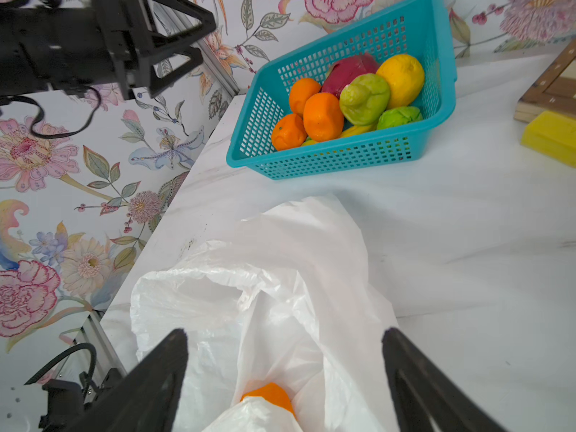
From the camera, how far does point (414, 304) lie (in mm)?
299

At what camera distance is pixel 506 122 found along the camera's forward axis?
332 millimetres

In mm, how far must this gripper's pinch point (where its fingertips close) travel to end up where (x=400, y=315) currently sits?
257

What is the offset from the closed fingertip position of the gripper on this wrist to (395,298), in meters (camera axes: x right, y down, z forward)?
(0.138, 0.050, 0.214)

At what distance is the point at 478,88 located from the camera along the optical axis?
372 mm

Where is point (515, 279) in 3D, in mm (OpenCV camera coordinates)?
(241, 63, 265)

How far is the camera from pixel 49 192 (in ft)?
1.728

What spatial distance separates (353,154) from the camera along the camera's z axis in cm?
36.3

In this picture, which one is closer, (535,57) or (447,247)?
(447,247)

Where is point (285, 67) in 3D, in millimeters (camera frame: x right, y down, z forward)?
(-6, -301, 510)

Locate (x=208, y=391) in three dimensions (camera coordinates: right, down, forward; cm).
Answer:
(-9.8, 20.2, 30.4)

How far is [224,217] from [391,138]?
367 mm

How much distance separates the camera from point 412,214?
343mm

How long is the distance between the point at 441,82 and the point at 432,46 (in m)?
0.100

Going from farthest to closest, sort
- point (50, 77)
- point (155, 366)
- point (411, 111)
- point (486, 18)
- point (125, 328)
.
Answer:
point (125, 328), point (486, 18), point (411, 111), point (50, 77), point (155, 366)

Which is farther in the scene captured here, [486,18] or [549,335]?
[486,18]

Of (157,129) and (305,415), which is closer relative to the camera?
(305,415)

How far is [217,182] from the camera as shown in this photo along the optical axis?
60.7 centimetres

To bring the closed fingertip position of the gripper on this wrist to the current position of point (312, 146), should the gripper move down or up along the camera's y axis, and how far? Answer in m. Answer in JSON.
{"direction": "up", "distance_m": 0.141}

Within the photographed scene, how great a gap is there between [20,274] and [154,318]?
0.495 m

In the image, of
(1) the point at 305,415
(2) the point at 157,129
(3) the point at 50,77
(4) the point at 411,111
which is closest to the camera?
(3) the point at 50,77

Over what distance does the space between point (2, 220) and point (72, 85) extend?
0.496 m

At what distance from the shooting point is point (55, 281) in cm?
57.1

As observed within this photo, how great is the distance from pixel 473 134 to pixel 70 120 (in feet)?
2.578

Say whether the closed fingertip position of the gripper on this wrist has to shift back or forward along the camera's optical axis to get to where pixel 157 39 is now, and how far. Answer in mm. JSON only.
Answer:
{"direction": "forward", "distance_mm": 105}

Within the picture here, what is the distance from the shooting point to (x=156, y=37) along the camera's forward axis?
20.1cm

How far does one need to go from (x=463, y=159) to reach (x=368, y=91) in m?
0.160
